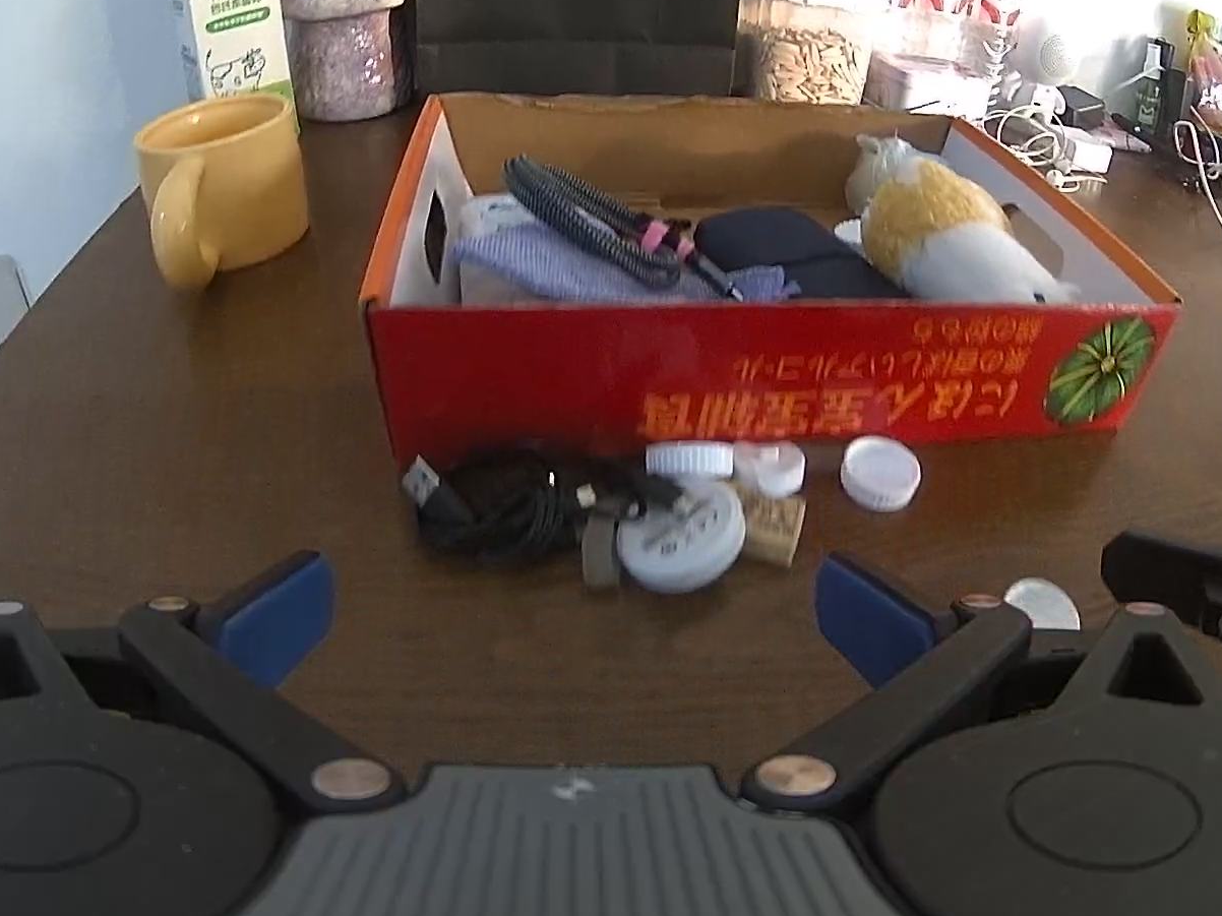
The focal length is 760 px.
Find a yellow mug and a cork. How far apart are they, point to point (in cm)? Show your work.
Yellow mug: at (226, 189), depth ≈ 35.8 cm
Cork: at (773, 533), depth ≈ 23.4 cm
Gap across the image ≈ 28.5 cm
Depth gap = 35.8 − 23.4 = 12.4 cm
Straight-line distance = √(gap across the image² + depth gap²) = √(28.5² + 12.4²) = 31.1 cm
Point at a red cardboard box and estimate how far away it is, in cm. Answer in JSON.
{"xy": [773, 374], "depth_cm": 25.0}
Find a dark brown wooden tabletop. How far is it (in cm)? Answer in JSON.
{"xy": [105, 423], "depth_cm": 28.8}
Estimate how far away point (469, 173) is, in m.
0.434
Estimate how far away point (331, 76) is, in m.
0.567
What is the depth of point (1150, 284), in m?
0.265
